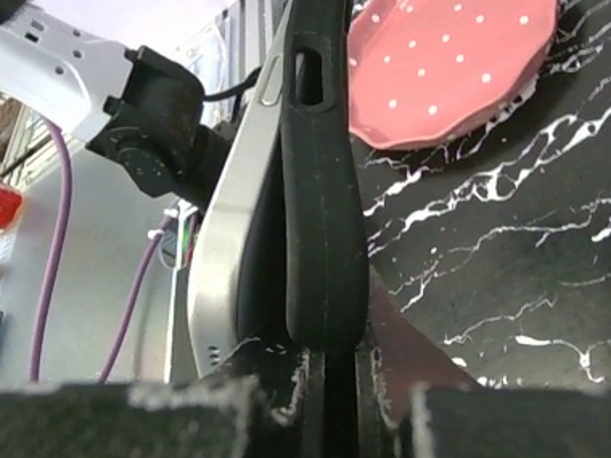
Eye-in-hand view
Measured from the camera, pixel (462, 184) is 16.1 inches away.
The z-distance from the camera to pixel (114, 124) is 17.7 inches.
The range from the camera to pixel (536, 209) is 14.3 inches.
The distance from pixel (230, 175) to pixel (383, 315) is 1.4 inches.
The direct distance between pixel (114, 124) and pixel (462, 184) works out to 9.7 inches.
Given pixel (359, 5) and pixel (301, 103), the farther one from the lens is pixel (359, 5).
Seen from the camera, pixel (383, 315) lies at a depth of 4.2 inches.
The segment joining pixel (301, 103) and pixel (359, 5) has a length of 20.3 inches.
